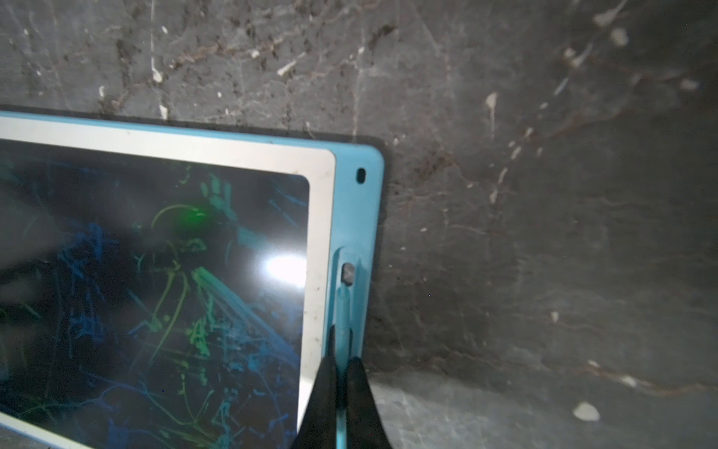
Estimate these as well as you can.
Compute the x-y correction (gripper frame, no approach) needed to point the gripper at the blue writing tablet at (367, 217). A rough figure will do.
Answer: Aligning the claw with the blue writing tablet at (367, 217) in gripper coordinates takes 1 centimetre to the right and 5 centimetres up.
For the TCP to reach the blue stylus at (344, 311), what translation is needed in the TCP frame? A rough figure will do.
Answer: Left 0 centimetres, then up 2 centimetres, then forward 1 centimetre.
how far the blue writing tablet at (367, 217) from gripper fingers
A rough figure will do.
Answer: About 5 centimetres.
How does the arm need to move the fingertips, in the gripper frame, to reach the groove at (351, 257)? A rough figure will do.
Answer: Right 0 centimetres, then up 4 centimetres, then forward 1 centimetre.
